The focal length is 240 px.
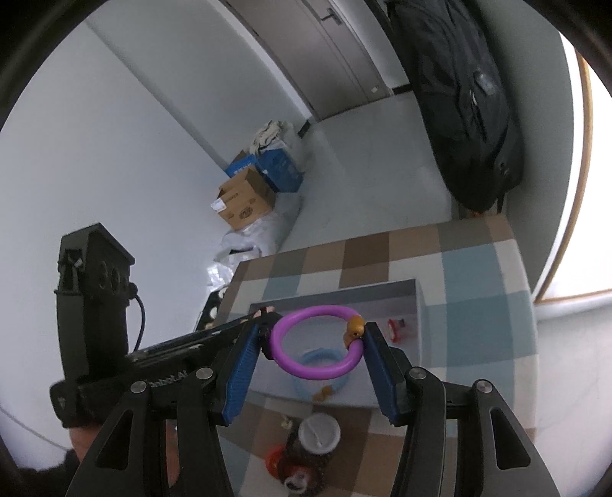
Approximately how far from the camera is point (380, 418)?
16.9cm

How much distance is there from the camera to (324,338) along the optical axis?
9.87 inches

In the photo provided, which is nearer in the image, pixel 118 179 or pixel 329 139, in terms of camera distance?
pixel 118 179

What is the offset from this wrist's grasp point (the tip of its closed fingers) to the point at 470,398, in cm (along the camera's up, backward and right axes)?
(-1.0, 7.0, 5.4)

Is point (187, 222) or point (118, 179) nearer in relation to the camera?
point (118, 179)

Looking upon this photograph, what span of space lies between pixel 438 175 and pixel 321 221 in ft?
1.960

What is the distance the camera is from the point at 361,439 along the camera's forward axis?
165 millimetres

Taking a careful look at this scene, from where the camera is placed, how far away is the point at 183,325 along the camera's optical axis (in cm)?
98.9

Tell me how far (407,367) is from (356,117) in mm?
2185

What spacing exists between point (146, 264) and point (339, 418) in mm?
1036

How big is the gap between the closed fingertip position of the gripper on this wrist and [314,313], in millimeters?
10

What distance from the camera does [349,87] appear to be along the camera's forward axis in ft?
5.871

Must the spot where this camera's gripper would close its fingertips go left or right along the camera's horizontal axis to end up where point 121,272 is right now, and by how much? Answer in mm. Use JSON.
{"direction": "left", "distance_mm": 155}

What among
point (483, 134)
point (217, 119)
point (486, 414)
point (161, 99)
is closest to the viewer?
point (486, 414)

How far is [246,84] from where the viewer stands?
1.458 metres

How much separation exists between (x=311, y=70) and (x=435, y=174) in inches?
70.11

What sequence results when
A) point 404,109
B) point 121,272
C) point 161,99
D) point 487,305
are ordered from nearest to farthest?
1. point 121,272
2. point 487,305
3. point 161,99
4. point 404,109

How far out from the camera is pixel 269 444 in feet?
0.655

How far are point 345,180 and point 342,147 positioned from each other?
458mm

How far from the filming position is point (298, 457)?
0.535 ft

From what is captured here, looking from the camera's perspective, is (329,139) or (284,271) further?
(329,139)

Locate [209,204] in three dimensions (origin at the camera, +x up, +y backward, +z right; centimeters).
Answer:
(33.4, -116.9, -56.3)

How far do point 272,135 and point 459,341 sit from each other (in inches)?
56.28

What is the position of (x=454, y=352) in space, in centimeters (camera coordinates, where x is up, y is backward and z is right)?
(-7.6, -16.8, 12.4)

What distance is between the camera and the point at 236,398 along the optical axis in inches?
2.80

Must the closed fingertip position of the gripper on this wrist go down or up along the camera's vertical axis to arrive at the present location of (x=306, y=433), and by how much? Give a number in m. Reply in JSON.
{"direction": "down", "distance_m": 0.121}

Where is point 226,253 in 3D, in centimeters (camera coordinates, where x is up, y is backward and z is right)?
(6.4, -120.8, -46.2)
